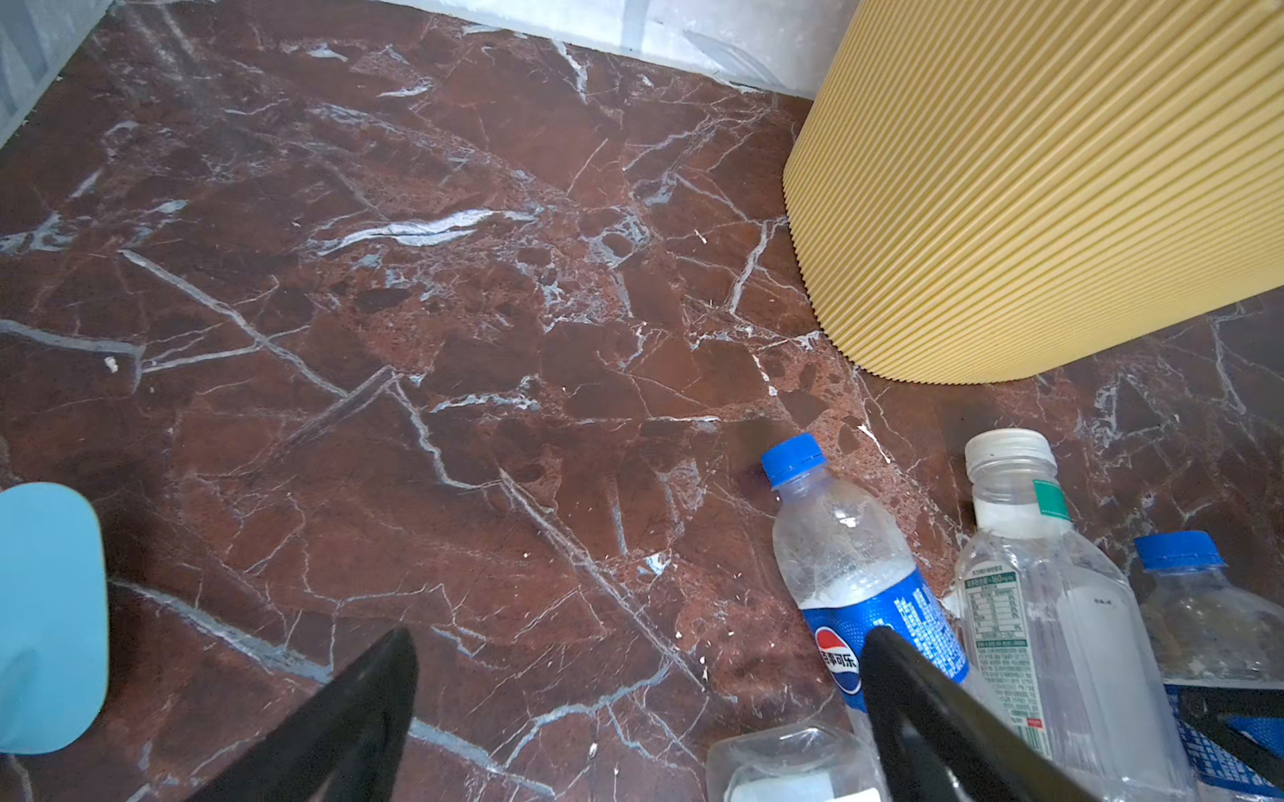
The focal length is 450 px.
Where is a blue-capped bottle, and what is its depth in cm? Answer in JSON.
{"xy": [849, 569], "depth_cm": 19.7}
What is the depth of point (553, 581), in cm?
21.9
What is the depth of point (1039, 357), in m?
0.267
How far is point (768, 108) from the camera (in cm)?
37.0
